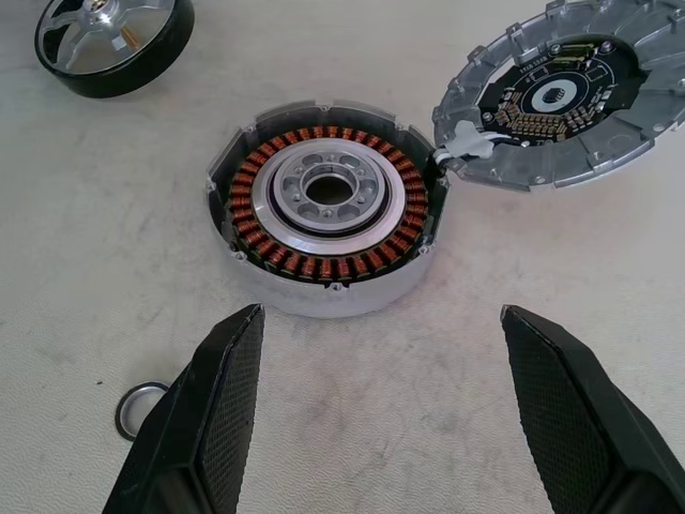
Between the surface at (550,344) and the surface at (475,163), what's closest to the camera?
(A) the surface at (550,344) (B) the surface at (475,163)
(A)
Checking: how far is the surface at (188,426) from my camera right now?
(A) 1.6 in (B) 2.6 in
(B)
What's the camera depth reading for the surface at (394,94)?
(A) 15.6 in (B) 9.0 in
(B)
